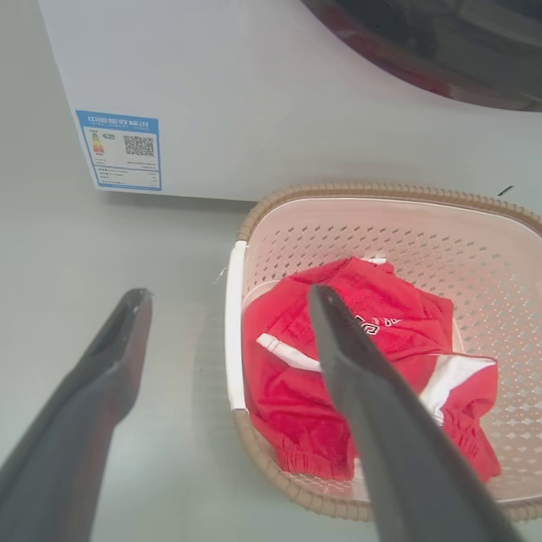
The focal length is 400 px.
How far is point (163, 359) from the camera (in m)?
0.401
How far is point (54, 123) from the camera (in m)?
0.505
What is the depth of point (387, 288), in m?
0.372
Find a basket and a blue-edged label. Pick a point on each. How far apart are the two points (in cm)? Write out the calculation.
Basket: pixel (476, 250), depth ≈ 38.5 cm
Blue-edged label: pixel (121, 137), depth ≈ 35.6 cm
Gap across the image ≈ 35.4 cm
Depth gap = 38.5 − 35.6 = 2.9 cm
Distance = √(gap across the image² + depth gap²) = √(35.4² + 2.9²) = 35.5 cm
